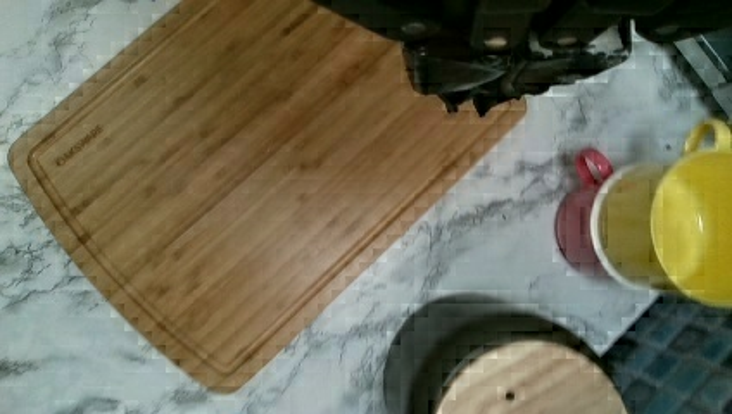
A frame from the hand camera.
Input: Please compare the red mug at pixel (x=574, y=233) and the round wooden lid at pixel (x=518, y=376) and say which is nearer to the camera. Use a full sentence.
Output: Weighing the red mug at pixel (x=574, y=233) against the round wooden lid at pixel (x=518, y=376) for camera distance, the nearer is the round wooden lid.
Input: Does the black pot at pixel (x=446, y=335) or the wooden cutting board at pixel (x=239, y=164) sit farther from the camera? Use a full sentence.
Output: Depth comparison of the black pot at pixel (x=446, y=335) and the wooden cutting board at pixel (x=239, y=164): the farther is the wooden cutting board.
